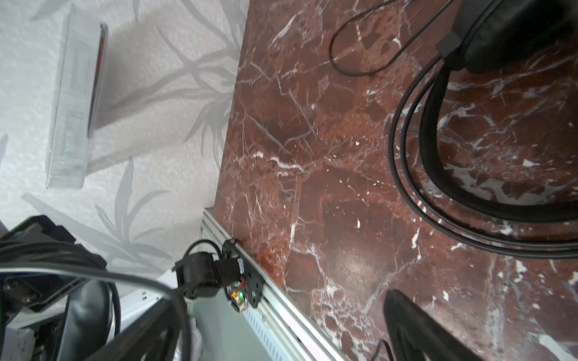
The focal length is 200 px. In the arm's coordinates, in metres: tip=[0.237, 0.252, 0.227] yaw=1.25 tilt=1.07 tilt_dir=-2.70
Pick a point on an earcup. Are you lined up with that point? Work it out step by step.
Earcup: pixel (516, 26)
Going straight down, the gripper lands at: (431, 256)
Error right in the picture ≈ 0.094 m
Error up in the picture ≈ 0.158 m
Picture right, in the arm's axes = (cos(yaw), sin(yaw)) = (cos(1.25), sin(1.25)) = (0.315, 0.949)
Picture up, in the arm's axes = (-sin(yaw), cos(yaw)) = (-0.949, 0.315)
Move = error right · picture right + error up · picture up = 0.094 · (0.315, 0.949) + 0.158 · (-0.949, 0.315) = (-0.120, 0.139) m
Target = tip + move = (0.237, 0.252) + (-0.120, 0.139) = (0.117, 0.391) m
Length of the move = √((-0.120)² + 0.139²) = 0.184 m
Lined up (within 0.02 m)? 0.184 ≥ 0.02, so no
